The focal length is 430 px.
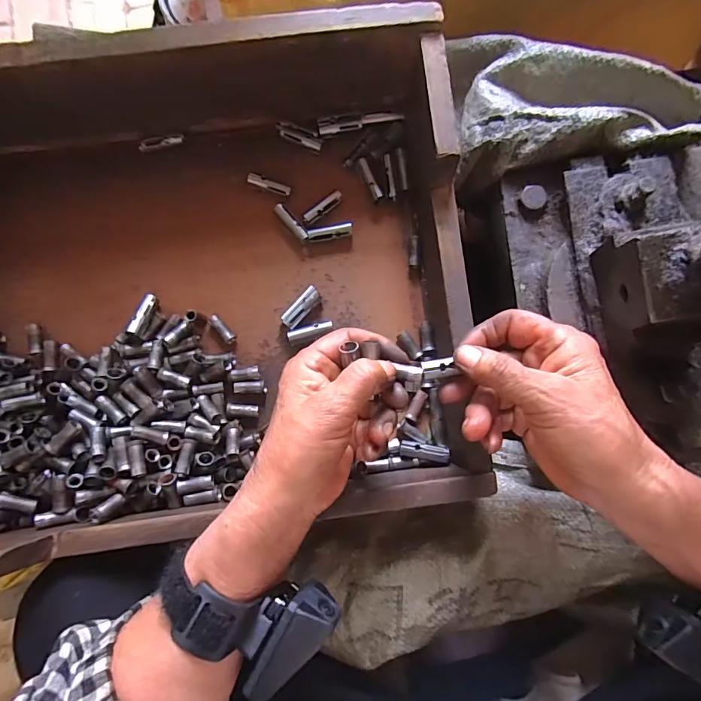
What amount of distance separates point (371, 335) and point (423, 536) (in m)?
0.171

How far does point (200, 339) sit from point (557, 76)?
34.2 cm

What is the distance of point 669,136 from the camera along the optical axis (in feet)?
0.996

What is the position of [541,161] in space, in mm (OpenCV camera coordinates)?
(142, -141, 322)

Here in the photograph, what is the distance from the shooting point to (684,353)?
0.294 metres

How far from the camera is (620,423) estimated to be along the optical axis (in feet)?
0.728

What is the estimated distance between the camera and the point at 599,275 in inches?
11.70

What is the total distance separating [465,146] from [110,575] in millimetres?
412

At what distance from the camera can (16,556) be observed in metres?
0.271

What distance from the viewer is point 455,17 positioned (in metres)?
0.497

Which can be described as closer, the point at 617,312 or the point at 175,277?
the point at 617,312

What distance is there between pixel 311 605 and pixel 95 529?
15.6 cm

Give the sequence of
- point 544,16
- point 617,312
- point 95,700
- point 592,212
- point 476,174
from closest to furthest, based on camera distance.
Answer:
point 95,700 → point 617,312 → point 592,212 → point 476,174 → point 544,16

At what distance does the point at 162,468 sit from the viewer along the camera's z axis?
317 millimetres

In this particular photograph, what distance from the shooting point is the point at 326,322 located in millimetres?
348

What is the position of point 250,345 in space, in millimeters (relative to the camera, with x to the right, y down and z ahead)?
(-82, -4, 355)

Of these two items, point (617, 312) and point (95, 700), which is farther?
point (617, 312)

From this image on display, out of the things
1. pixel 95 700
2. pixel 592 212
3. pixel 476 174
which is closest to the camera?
pixel 95 700

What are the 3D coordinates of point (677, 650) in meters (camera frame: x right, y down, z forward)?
(0.174, 0.160, 0.230)

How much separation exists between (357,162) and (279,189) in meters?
0.069

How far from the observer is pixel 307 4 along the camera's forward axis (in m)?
0.419

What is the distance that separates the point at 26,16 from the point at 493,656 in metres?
1.378

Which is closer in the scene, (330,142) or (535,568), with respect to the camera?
(535,568)
